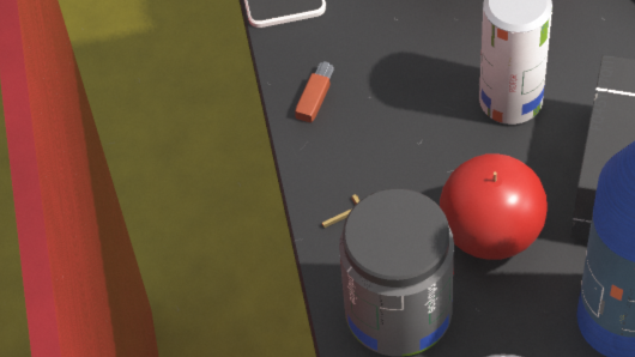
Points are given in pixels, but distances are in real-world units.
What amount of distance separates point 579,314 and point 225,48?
4.319 ft

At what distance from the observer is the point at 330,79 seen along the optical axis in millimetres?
1431

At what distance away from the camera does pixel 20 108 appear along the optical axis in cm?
124.4

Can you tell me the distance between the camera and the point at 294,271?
7.548 feet

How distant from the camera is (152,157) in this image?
2417mm

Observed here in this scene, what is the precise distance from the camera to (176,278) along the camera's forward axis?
2.305 meters

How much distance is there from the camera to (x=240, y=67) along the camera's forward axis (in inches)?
98.23

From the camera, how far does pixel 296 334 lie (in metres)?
2.247

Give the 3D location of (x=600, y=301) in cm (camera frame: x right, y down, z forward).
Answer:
(20.7, 9.0, 121.7)

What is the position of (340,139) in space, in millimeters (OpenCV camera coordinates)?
(20, -33, 1397)

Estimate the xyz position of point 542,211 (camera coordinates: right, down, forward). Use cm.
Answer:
(17.3, 2.5, 128.6)

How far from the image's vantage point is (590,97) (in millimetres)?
1405

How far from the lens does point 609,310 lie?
3.997 ft
